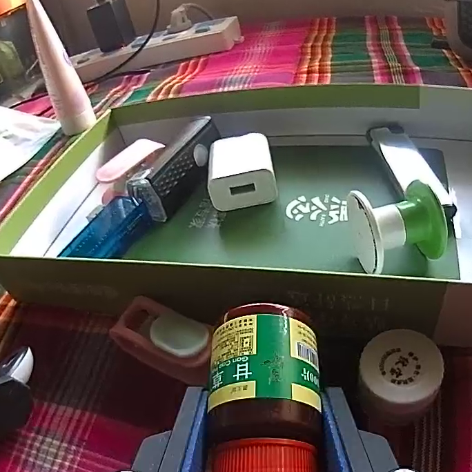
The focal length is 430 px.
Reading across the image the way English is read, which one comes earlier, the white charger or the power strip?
The power strip

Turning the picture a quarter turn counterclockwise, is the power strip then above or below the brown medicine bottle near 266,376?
Below

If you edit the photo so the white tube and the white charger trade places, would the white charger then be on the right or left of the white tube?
Left

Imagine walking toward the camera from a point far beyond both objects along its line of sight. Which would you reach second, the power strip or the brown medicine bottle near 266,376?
The brown medicine bottle

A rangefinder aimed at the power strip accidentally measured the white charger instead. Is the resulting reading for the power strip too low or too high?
Too low

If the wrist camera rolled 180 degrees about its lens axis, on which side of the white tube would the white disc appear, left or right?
Left

